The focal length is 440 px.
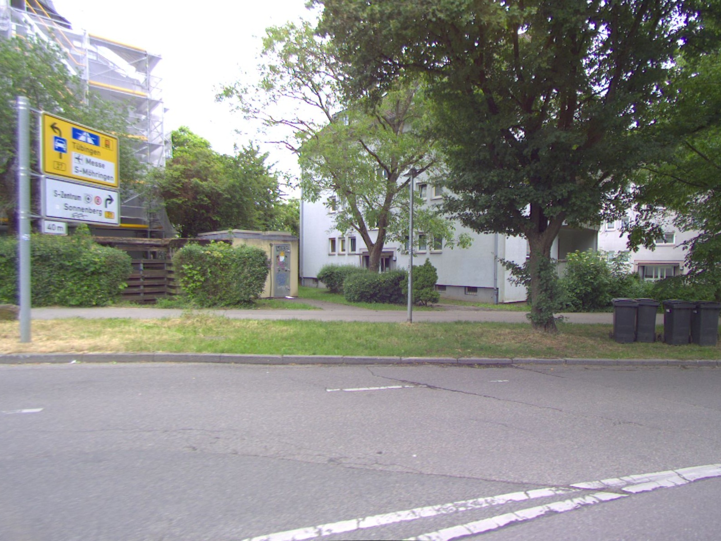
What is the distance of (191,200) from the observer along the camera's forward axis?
70.5 feet

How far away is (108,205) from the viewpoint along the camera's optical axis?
29.6ft

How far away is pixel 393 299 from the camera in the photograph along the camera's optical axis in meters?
18.5

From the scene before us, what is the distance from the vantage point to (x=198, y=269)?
14642 mm

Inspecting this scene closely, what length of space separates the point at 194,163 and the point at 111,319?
12.8 meters

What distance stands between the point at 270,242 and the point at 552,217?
42.5 ft

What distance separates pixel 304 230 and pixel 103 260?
19680 millimetres

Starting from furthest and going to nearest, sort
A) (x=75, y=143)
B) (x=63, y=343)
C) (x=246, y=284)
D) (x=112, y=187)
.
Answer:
(x=246, y=284) → (x=112, y=187) → (x=75, y=143) → (x=63, y=343)

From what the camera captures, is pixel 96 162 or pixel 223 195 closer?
pixel 96 162

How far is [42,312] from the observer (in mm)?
11274

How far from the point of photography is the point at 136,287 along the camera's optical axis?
17.4m

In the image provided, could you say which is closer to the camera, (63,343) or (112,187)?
(63,343)

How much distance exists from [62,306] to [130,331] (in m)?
6.31

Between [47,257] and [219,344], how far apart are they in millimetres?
9211

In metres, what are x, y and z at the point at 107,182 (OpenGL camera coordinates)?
(-4.98, 1.67, -9.02)

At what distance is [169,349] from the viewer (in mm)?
7271

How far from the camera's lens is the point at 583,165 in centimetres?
841

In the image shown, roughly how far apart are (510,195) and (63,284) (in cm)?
1304

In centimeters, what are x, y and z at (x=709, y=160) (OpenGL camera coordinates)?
(832, 252, -1023)

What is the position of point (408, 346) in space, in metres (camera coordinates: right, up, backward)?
(0.88, -1.36, -8.15)

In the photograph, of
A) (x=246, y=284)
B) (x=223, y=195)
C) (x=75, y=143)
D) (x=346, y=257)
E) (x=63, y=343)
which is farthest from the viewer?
(x=346, y=257)

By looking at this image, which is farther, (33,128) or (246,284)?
(246,284)

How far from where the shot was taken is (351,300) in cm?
1692
